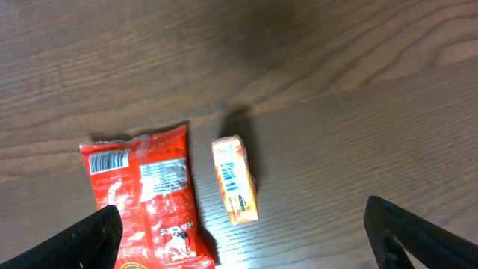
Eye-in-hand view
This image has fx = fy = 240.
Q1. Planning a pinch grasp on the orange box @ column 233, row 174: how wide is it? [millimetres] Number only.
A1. 28

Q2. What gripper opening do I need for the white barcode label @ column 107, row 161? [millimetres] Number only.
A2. 19

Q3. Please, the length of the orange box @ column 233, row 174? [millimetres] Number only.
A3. 76

